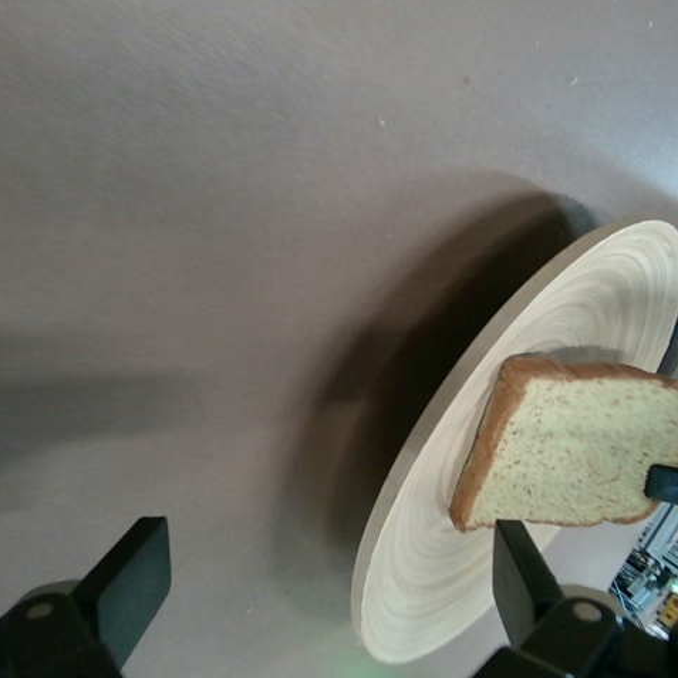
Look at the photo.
Q1. Is the toast at column 576, row 444 positioned less than 100 mm from the arm's fingertips? Return a boolean.
A1. False

Q2. I need the offset from my fingertips to the plate at column 475, row 593 along my own left/right, up/down and forward/back axes. I need it in mm.
A2. 88 mm to the right, 134 mm down and 213 mm forward

